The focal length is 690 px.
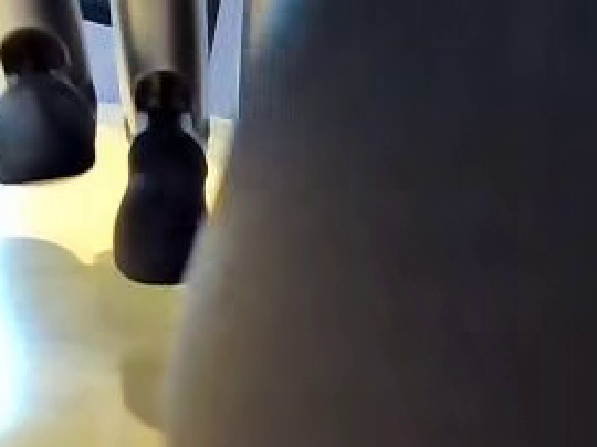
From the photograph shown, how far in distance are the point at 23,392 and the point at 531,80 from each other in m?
0.10

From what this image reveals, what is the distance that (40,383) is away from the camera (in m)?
0.12

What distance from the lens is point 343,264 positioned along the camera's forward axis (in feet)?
0.20

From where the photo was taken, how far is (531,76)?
0.05 metres

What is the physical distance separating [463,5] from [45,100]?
8.0cm

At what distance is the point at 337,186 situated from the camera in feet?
0.19

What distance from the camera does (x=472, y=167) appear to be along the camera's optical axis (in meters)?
0.06

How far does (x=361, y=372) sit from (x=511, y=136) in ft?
0.08

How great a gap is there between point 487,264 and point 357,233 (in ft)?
0.04

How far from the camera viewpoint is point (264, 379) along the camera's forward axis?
7.0 centimetres

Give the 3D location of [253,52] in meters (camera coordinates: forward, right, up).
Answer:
(0.066, -0.004, 0.015)

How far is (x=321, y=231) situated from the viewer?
0.06 metres

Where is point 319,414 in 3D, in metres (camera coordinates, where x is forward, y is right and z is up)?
(0.065, 0.002, -0.018)

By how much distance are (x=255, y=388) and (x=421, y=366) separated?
0.81 inches

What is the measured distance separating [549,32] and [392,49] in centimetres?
1.2

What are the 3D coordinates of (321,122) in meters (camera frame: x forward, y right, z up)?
(0.059, 0.002, 0.008)

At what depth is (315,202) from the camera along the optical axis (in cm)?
6.1

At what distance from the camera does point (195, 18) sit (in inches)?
5.53
